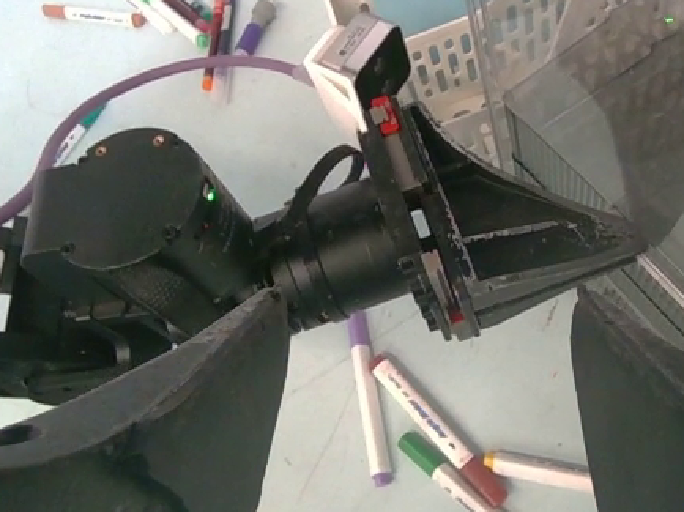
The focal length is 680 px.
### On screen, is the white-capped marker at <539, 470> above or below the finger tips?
In the picture, the white-capped marker at <539, 470> is below the finger tips.

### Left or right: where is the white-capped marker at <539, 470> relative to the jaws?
Pretty sure it's right.

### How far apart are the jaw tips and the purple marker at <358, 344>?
0.326 m.

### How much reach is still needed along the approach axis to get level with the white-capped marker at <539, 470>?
About 0.060 m along the axis.

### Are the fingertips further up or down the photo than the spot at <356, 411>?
The fingertips are further up in the photo.

